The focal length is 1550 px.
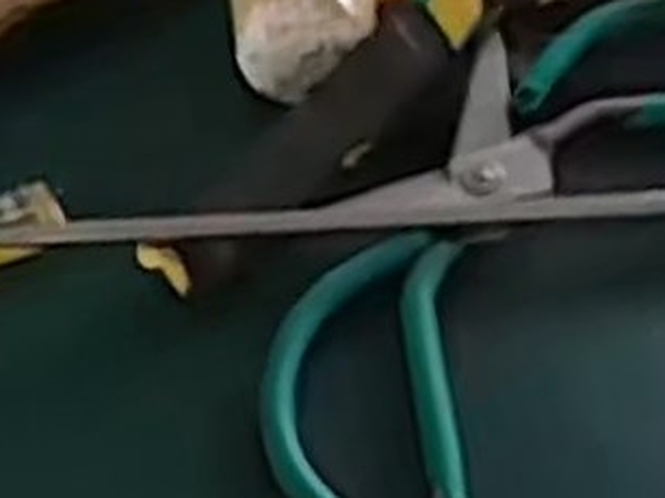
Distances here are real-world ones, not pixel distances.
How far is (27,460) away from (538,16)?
8.46 inches

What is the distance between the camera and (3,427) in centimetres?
41.8

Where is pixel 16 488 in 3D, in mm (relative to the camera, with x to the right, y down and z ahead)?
(-85, 64, 410)

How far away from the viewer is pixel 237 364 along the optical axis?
1.374 feet

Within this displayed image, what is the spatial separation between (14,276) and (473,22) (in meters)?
0.162

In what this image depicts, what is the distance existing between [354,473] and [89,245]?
0.103 m

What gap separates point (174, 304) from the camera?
0.429m

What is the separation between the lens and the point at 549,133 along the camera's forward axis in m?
0.458

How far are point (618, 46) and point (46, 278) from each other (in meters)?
0.188

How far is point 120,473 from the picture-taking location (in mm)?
410

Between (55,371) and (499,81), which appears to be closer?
(55,371)

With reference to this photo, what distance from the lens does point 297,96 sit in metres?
0.477

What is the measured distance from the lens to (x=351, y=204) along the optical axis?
0.448 meters

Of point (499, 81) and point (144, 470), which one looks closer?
point (144, 470)

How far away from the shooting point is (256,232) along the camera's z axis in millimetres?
440

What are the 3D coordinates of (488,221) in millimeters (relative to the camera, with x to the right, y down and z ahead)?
(44, -8, 446)

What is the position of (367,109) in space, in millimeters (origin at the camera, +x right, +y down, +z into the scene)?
(10, -42, 468)

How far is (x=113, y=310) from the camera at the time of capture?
1.407 feet

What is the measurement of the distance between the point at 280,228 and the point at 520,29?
0.367ft

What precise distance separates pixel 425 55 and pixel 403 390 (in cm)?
11.7
